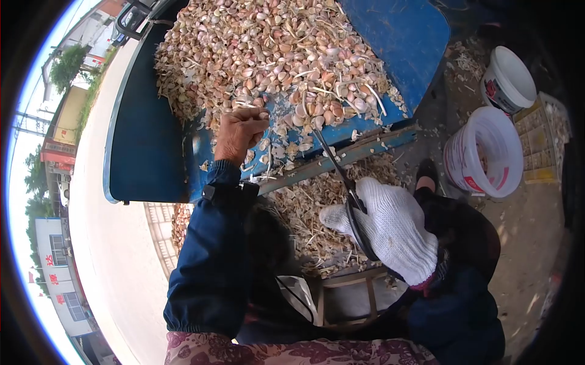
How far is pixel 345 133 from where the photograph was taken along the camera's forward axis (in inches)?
13.85

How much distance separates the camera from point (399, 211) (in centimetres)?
16.5

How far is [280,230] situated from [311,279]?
24.5 centimetres

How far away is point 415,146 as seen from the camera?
1.994ft

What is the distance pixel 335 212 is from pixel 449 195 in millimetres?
697

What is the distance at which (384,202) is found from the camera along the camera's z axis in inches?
6.85

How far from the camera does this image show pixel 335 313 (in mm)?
687

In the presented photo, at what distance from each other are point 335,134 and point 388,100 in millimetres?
140

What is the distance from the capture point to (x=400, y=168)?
0.639 m

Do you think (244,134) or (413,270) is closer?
(413,270)

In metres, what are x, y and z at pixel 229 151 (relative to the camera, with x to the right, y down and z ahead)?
(-0.100, -0.056, 0.283)

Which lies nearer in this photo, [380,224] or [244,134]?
[380,224]

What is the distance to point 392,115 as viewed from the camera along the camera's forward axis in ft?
1.045

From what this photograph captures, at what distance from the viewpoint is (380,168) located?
662mm

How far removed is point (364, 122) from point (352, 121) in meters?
0.024

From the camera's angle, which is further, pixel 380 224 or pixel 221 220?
pixel 221 220

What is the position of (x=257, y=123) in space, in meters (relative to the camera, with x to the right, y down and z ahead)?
(-0.062, -0.112, 0.313)

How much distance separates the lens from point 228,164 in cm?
28.3

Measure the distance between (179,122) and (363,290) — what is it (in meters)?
0.964

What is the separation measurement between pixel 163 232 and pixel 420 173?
3.808 ft

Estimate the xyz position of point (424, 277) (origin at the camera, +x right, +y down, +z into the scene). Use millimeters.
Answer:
(133, 93, 138)
